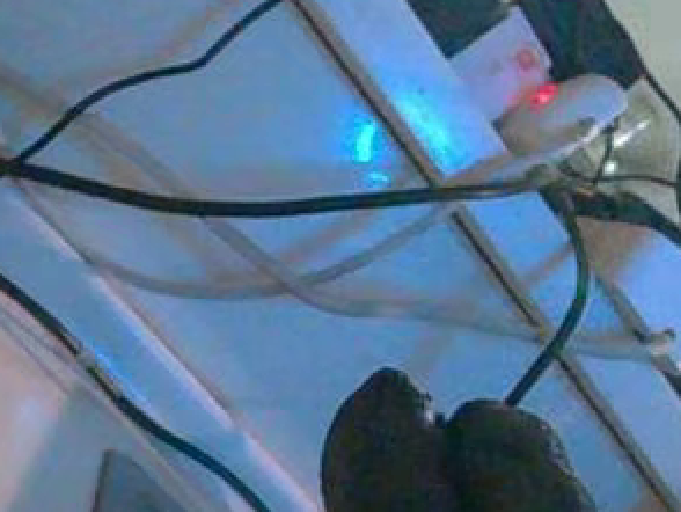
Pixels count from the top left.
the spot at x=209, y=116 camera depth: 44.4 cm
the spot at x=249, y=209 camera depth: 39.2 cm
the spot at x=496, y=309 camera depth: 49.2 cm
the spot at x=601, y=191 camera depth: 51.4 cm
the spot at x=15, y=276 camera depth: 44.0 cm
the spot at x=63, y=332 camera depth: 44.7 cm
